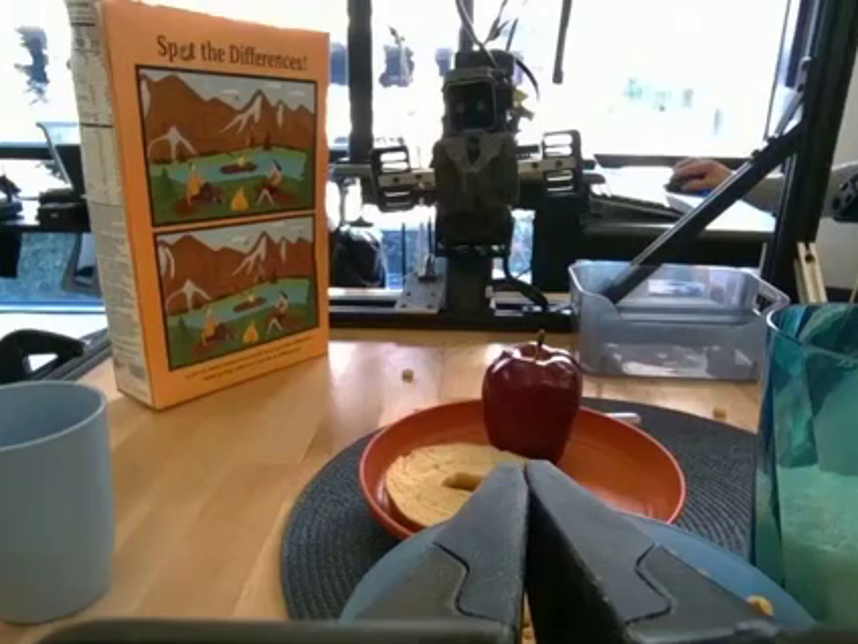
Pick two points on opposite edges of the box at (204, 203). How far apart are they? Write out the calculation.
Actual span ≈ 20.3 cm
Opposite edges: (90, 203), (322, 203)
Span in pixels = 322 − 90 = 232 px
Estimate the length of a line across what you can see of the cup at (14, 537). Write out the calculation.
Actual span ≈ 11.8 cm
Opposite edges: (4, 386), (20, 623)
Span in pixels = √((20 − 4)² + (623 − 386)²) = 238 px
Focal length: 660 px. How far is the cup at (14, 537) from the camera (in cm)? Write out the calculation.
Depth = focal length × actual span / span in pixels = 660 × 11.8 / 238 = 32.7 cm
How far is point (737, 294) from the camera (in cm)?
71.2
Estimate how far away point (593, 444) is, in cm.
46.5
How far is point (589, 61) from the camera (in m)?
3.35
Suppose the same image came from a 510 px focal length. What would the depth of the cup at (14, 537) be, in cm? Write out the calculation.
Depth = focal length × actual span / span in pixels = 510 × 11.8 / 238 = 25.3 cm
